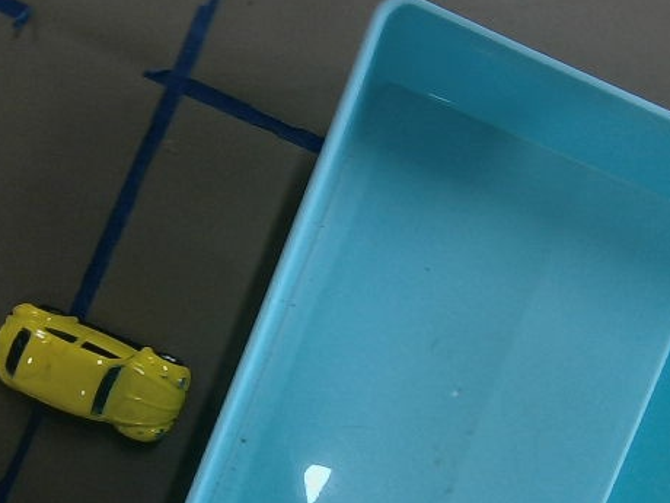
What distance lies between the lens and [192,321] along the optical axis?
0.394m

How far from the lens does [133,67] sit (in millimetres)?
392

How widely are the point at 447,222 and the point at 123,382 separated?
0.204 m

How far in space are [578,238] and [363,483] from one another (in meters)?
0.196

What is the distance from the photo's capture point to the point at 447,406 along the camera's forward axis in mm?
398

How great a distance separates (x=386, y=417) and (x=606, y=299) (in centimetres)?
15.1

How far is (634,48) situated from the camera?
1.317 ft

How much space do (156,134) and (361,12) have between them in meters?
0.138

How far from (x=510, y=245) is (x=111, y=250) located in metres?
0.233

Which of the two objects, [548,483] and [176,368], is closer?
[176,368]

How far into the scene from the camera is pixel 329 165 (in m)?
0.297

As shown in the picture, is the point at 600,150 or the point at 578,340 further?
the point at 578,340

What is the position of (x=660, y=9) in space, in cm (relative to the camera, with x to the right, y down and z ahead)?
(19.4, -14.4, 40.2)

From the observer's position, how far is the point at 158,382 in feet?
1.209

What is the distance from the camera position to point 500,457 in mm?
400

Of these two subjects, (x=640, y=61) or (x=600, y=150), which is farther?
(x=640, y=61)

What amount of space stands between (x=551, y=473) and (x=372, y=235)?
0.181 meters

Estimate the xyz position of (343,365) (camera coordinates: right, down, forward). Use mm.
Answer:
(5, 67, 396)

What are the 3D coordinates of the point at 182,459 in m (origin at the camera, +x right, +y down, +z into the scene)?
(-0.090, 0.123, 0.395)

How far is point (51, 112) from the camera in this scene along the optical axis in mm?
390

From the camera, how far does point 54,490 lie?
0.392m
